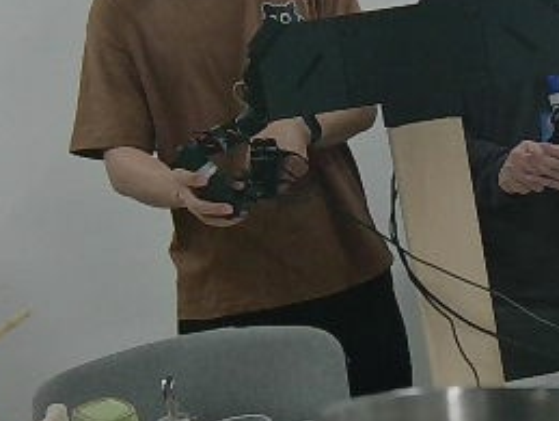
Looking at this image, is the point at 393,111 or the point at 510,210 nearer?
the point at 393,111

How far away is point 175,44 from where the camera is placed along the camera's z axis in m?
1.716

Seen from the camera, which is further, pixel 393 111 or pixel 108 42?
pixel 108 42

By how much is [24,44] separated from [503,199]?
1413 millimetres

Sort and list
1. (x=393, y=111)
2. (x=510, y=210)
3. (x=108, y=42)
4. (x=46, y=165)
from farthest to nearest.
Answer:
(x=46, y=165), (x=108, y=42), (x=510, y=210), (x=393, y=111)

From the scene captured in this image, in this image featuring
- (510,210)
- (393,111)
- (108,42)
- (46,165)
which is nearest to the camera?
(393,111)

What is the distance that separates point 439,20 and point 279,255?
0.587 metres

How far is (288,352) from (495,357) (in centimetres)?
30.8

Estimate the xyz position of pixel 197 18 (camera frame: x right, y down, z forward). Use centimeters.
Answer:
(-13.3, -31.9, 171.9)

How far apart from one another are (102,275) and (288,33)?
1464 mm

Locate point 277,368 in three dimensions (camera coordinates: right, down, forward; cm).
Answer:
(-0.2, 22.7, 145.7)

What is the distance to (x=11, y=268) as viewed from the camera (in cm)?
262.3

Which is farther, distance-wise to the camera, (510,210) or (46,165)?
(46,165)

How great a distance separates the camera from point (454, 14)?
1.271 m

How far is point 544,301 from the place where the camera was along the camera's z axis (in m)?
1.647

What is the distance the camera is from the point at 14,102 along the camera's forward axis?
2.583m

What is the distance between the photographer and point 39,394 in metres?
1.465

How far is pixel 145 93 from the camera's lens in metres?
1.738

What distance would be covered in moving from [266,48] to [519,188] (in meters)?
0.498

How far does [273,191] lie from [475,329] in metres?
0.433

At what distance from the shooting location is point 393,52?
128.0cm

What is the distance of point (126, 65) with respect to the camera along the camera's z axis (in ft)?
5.696

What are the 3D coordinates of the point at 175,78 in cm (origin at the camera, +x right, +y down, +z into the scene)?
(-16.8, -21.8, 171.8)
